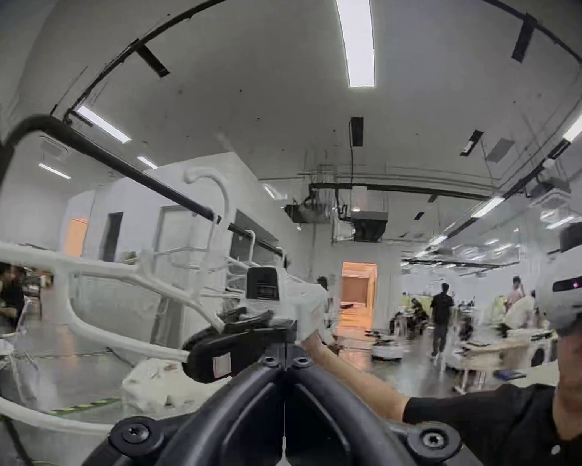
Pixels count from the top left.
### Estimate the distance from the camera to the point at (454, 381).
6.8 ft

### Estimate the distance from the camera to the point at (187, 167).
10.3 ft

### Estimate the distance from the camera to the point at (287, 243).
17.7 ft

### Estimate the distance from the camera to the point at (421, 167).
17.6 ft

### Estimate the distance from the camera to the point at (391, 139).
15.6 ft

